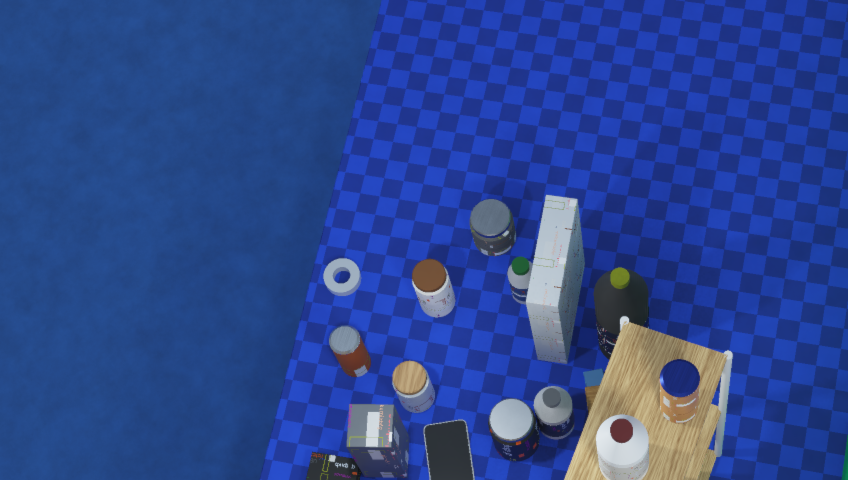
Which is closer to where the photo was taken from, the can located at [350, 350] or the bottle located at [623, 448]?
The bottle.
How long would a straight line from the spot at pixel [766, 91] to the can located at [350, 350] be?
0.90 m.
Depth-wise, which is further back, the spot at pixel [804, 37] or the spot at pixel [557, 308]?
The spot at pixel [804, 37].
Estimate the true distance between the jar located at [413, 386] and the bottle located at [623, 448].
0.70 m.
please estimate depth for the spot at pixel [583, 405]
3.06 m.
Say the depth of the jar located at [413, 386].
2.99 m.
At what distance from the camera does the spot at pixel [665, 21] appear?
3.32 m.
